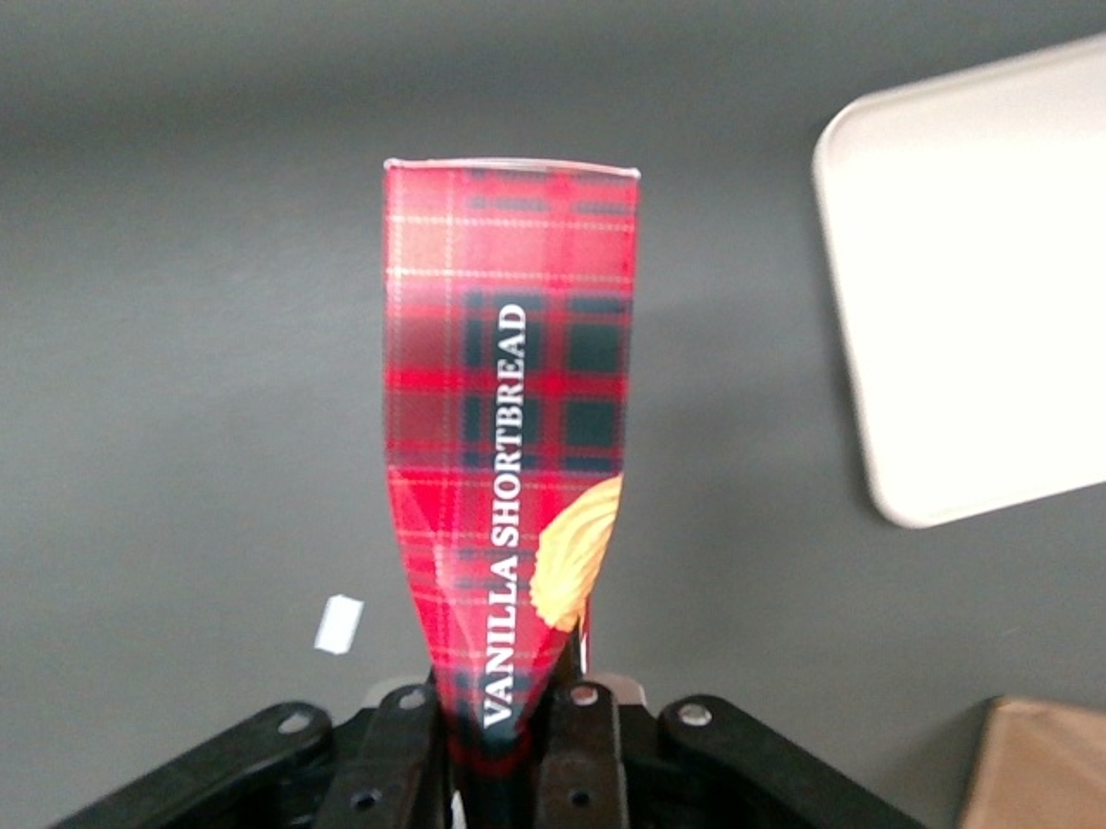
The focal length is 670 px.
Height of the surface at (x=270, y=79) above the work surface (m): 0.00
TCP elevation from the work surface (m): 0.26
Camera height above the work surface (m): 0.41
